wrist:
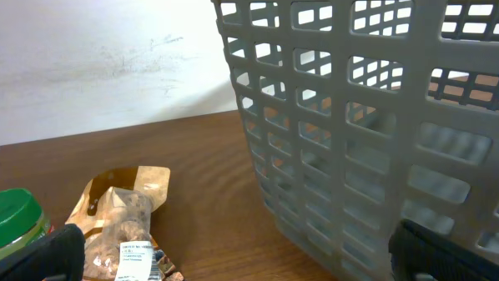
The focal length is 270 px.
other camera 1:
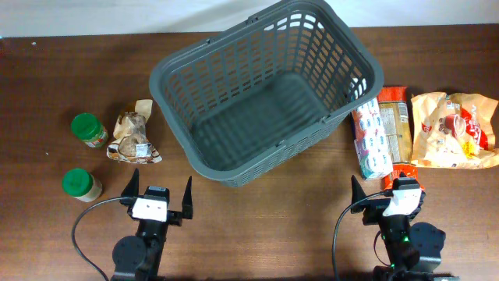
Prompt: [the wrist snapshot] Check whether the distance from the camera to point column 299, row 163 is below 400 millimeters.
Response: Yes.

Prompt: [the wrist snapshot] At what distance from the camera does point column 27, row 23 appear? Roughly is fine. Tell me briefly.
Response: Roughly 489 millimeters.

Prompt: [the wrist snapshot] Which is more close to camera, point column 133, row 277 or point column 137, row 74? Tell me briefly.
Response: The closer one is point column 133, row 277.

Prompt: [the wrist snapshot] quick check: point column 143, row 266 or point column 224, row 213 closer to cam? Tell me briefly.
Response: Going with point column 143, row 266.

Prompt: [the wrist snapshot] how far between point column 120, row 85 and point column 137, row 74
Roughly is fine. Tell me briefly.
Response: Somewhere around 43 millimeters.

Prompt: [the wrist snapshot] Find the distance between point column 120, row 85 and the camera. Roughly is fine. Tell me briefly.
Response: Estimated at 564 millimeters.

